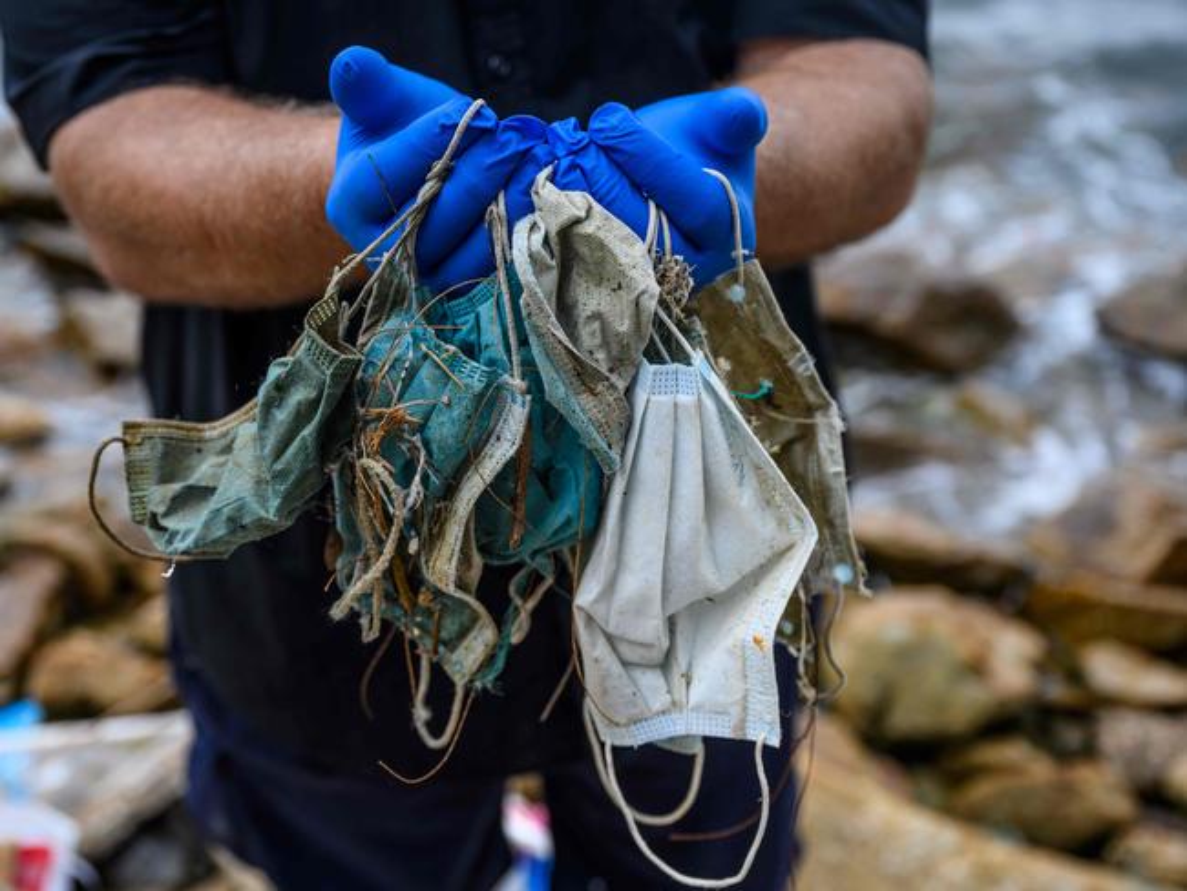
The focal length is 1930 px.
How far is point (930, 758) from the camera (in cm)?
207.6
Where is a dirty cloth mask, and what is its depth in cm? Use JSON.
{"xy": [585, 311], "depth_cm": 82.7}
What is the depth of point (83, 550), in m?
2.203
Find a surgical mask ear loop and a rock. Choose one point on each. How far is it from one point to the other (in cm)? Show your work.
Surgical mask ear loop: pixel (112, 532), depth ≈ 90.8 cm
Rock: pixel (934, 665), depth ≈ 209.8 cm
Difference in the image plane ≈ 63.0 cm
Depth difference = 209.8 - 90.8 = 119.0 cm
Straight-line distance = sqrt(difference in the image plane^2 + depth difference^2) = sqrt(63.0^2 + 119.0^2) = 134.6 cm
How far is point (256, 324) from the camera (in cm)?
106.6
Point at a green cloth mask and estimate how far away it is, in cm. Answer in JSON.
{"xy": [245, 451], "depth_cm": 86.8}
